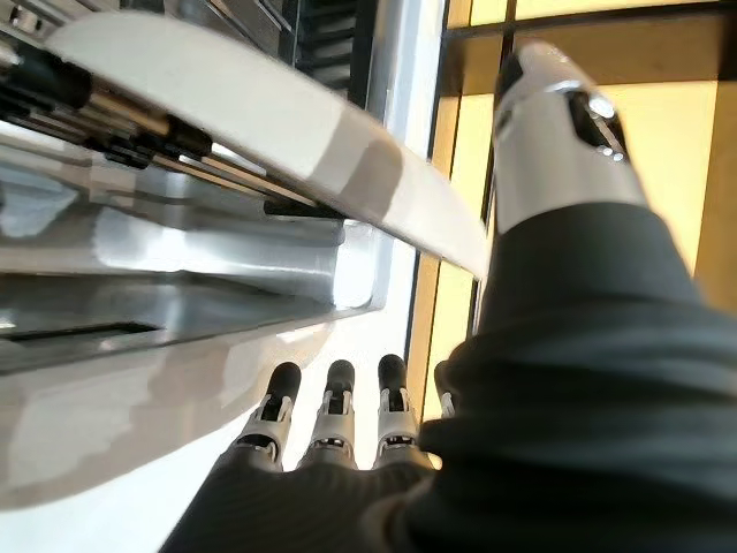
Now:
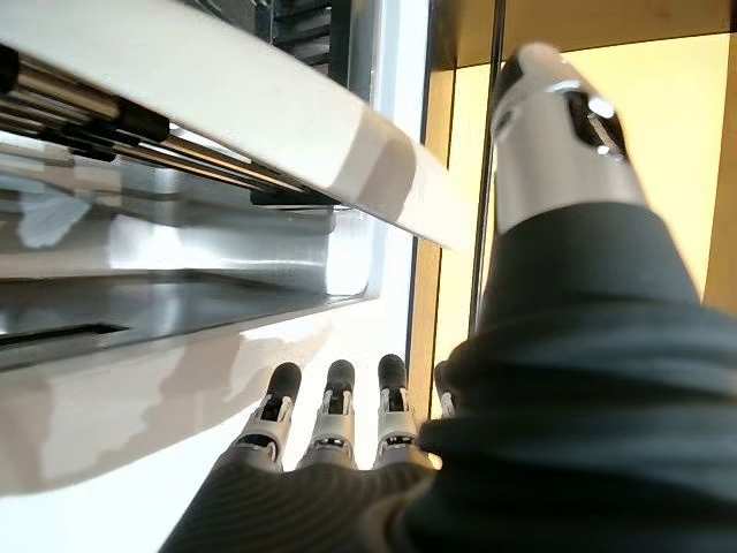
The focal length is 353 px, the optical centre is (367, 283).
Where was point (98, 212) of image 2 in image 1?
[110, 212]
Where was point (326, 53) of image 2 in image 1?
[347, 79]
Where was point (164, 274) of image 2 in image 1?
[169, 276]
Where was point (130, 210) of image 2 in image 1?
[141, 212]
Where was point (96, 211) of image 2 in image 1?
[108, 211]
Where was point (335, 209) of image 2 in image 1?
[345, 224]
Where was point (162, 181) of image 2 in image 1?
[174, 186]
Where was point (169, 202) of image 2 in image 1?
[179, 206]
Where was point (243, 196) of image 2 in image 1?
[256, 206]
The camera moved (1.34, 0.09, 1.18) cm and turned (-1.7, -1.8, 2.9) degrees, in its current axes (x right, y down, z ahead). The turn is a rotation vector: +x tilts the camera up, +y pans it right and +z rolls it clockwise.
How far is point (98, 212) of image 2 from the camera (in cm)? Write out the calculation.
Same point in image 1: (110, 212)
Lens distortion: small
Without the rotation = (110, 212) rotated by (1.7, 1.8, -2.9) degrees = (122, 215)
Disparity in x = 122 − 98 = 24 px
Pixels from centre = 122 − 367 = -245 px
Depth = (focal length × move right − pixels from centre × move ahead) ÷ disparity = (353 × 1.34 − (-245) × 1.18) ÷ 24 = (473.02 − (-289.1)) ÷ 24 = 762.12 ÷ 24 = 31.8 cm
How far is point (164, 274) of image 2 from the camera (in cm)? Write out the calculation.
Same point in image 1: (169, 276)
Lens distortion: small
Without the rotation = (169, 276) rotated by (1.7, 1.8, -2.9) degrees = (183, 275)
Disparity in x = 183 − 164 = 19 px
Pixels from centre = 183 − 367 = -184 px
Depth = (focal length × move right − pixels from centre × move ahead) ÷ disparity = (353 × 1.34 − (-184) × 1.18) ÷ 19 = (473.02 − (-217.12)) ÷ 19 = 690.14 ÷ 19 = 36.3 cm
